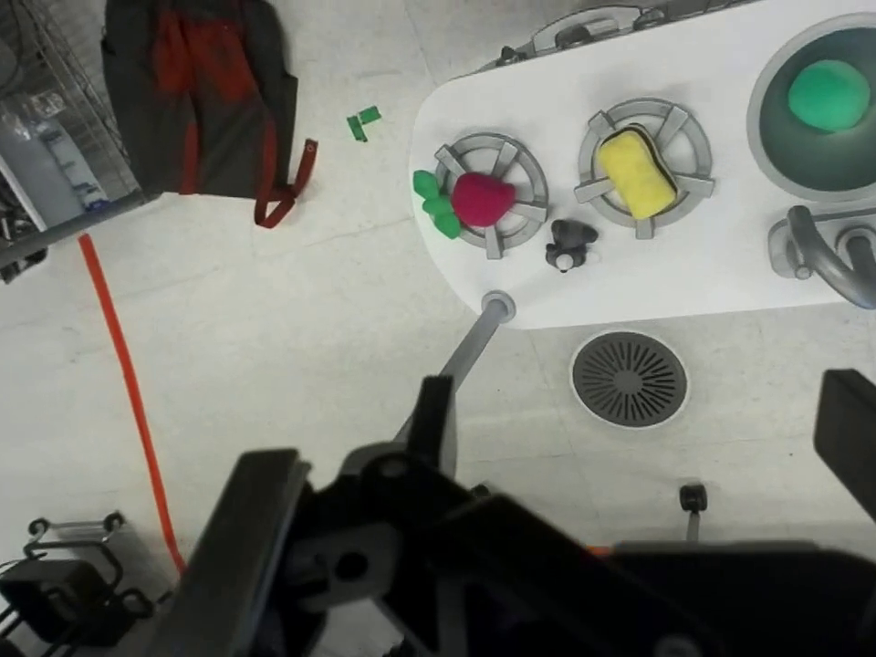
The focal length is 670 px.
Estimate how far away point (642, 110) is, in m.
0.659
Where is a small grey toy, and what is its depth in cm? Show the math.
Pixel: (576, 235)
Endpoints: (556, 267), (579, 222)
Apparent size = √((579 − 556)² + (267 − 222)²) = 51 px
Real size ≈ 5.6 cm
Depth = focal length × real size / apparent size = 670 × 5.6 / 51 = 73.6 cm
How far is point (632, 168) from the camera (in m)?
0.627
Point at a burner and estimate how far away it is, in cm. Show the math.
Pixel: (644, 110)
Endpoints: (612, 221), (681, 107)
Apparent size = √((681 − 612)² + (221 − 107)²) = 133 px
Real size ≈ 13.5 cm
Depth = focal length × real size / apparent size = 670 × 13.5 / 133 = 68.0 cm
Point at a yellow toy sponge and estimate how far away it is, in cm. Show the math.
Pixel: (632, 165)
Endpoints: (615, 133), (663, 211)
Apparent size = √((663 − 615)² + (211 − 133)²) = 92 px
Real size ≈ 8.6 cm
Depth = focal length × real size / apparent size = 670 × 8.6 / 92 = 62.6 cm
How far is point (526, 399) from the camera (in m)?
1.497
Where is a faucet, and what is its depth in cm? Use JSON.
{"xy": [860, 284], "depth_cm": 51.3}
